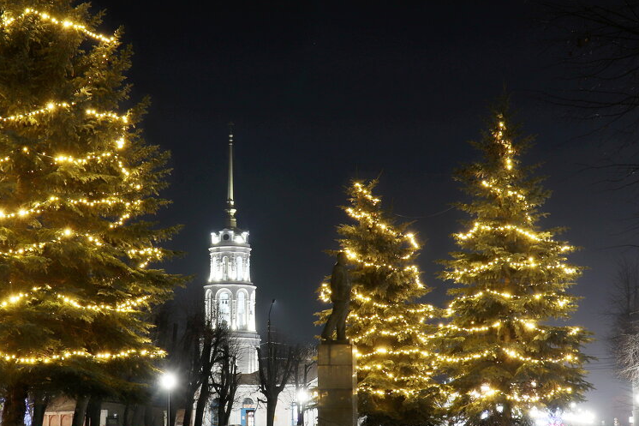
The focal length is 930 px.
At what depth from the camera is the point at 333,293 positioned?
30413 mm

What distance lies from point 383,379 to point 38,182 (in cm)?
1933

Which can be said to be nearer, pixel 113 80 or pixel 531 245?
pixel 113 80

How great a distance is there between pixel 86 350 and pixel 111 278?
1.72 metres

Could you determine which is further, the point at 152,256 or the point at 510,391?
the point at 510,391

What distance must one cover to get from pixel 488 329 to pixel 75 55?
55.1 ft

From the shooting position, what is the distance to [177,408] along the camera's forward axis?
66280 millimetres

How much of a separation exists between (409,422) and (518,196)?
10712 millimetres

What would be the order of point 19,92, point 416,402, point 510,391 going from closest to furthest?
point 19,92 < point 510,391 < point 416,402

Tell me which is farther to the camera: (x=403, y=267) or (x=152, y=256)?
(x=403, y=267)

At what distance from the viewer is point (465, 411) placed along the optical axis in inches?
1208

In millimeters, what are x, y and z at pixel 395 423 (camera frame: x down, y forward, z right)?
(8273, 36752, 2979)

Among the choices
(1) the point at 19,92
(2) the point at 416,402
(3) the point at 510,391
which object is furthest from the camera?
(2) the point at 416,402

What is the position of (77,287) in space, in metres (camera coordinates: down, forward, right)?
(1.66, 20.44, -5.38)

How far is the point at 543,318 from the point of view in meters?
31.1

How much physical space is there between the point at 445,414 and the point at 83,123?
763 inches

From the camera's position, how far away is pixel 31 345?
1869 centimetres

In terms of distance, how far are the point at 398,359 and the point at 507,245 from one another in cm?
773

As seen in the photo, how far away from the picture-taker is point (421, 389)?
36.3 metres

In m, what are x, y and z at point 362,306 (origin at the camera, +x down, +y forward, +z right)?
(3.75, 37.38, 1.73)

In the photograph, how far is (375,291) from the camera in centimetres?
3744

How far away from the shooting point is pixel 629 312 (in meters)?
45.0

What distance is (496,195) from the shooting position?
31760mm
